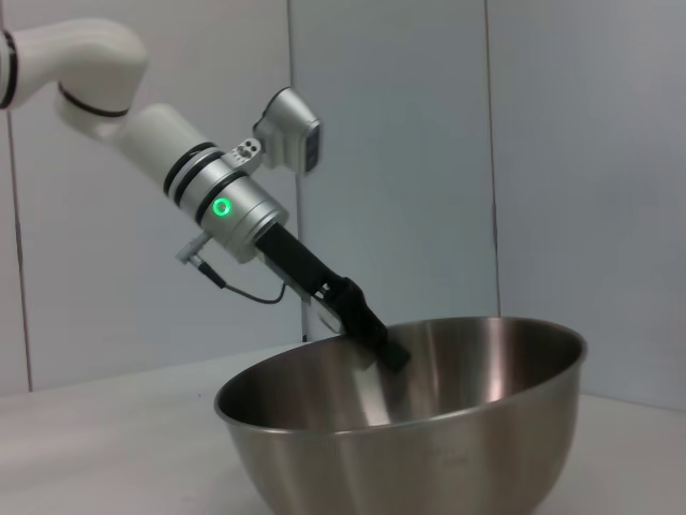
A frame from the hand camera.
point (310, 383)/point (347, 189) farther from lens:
point (347, 189)
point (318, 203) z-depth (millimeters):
1060
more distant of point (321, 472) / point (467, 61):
point (467, 61)
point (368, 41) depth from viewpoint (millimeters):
932
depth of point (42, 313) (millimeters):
849
